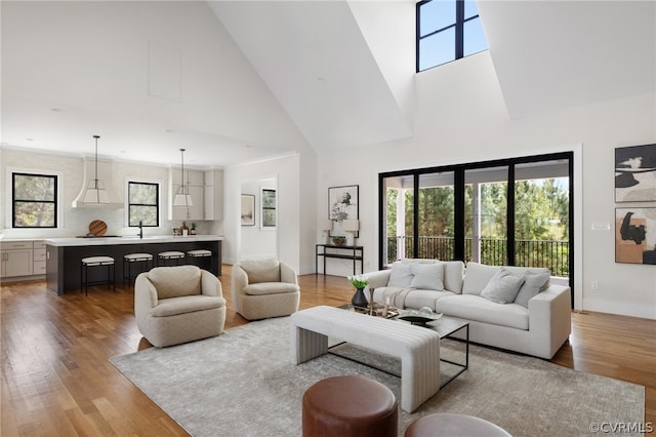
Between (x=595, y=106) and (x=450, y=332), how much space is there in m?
4.16

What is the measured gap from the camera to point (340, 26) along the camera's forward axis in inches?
228

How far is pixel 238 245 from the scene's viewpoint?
9.97 metres

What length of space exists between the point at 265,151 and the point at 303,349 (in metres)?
5.87

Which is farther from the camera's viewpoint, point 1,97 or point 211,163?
point 211,163

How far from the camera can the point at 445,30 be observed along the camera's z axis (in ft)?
21.2

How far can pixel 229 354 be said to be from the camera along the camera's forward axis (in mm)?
3461

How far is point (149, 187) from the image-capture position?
986cm

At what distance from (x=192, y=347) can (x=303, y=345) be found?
1.22m

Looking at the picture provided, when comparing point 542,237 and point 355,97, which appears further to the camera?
point 355,97

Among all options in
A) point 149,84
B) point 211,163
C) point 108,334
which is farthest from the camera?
point 211,163

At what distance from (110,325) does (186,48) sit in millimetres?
4583

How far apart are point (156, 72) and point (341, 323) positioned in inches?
207

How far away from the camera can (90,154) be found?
828cm

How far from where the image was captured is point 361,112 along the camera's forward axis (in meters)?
7.03

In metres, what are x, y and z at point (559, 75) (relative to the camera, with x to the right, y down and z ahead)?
(3.12, -1.93, 5.02)

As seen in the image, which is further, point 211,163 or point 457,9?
point 211,163

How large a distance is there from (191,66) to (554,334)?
6.48 meters

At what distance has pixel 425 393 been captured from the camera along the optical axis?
255cm

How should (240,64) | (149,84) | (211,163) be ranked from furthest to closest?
(211,163), (240,64), (149,84)

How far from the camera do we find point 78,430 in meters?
2.22

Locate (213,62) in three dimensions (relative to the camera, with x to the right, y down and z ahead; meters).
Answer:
(-2.07, -2.83, 6.73)

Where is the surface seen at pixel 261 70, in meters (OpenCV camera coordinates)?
(-1.29, -2.90, 7.29)
